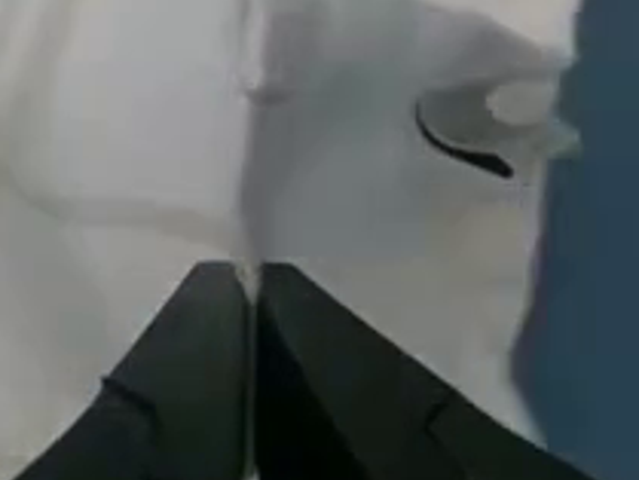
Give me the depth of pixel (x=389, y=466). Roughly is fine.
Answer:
67 mm
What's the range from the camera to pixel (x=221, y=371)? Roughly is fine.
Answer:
78 mm
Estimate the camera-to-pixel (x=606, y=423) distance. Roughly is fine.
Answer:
238 mm
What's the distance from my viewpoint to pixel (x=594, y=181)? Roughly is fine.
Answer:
229 mm
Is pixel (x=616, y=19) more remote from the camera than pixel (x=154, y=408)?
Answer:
yes
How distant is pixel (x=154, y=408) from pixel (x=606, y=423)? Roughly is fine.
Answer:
184 mm
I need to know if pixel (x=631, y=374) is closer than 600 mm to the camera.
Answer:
yes
